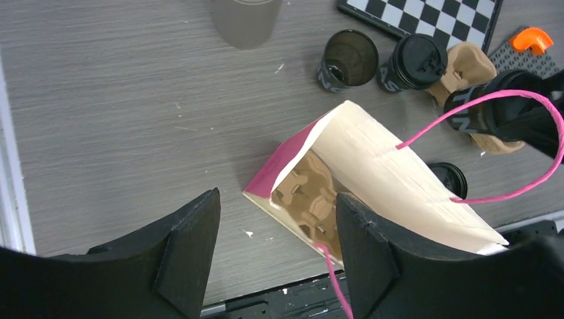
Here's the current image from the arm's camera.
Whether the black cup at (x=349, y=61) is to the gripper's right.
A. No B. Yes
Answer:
B. Yes
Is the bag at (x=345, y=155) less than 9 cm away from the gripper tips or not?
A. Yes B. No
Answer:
B. No
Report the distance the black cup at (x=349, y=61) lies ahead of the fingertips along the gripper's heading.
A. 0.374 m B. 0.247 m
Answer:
A. 0.374 m
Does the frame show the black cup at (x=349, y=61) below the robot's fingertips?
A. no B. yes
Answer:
A. no
